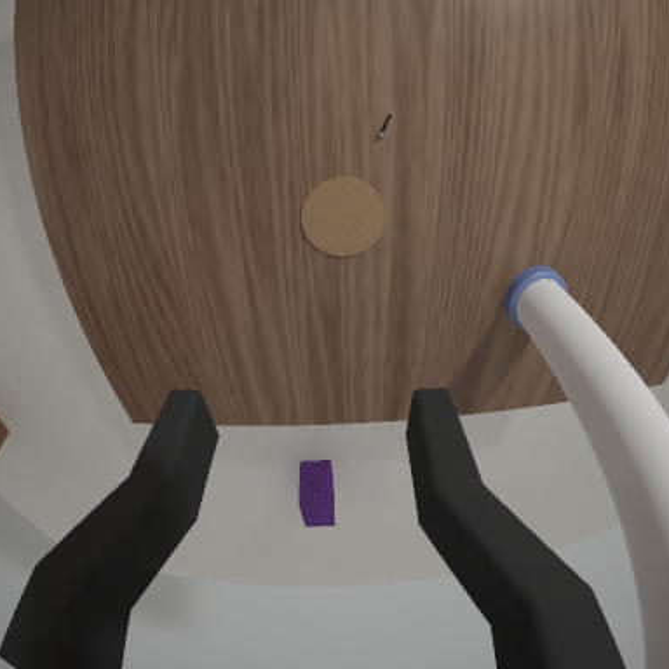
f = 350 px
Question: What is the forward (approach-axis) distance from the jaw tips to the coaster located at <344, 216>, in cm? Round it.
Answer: 30 centimetres ahead.

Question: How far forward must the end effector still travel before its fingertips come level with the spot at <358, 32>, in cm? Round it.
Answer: 30 centimetres in the pointing direction.

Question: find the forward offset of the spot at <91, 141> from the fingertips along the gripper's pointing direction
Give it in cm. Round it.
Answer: Roughly 29 centimetres.

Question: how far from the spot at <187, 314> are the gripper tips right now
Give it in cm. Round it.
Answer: roughly 39 centimetres

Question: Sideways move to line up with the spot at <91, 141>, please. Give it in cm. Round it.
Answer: 27 centimetres to the left.

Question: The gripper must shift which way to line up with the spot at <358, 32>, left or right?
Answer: Right!

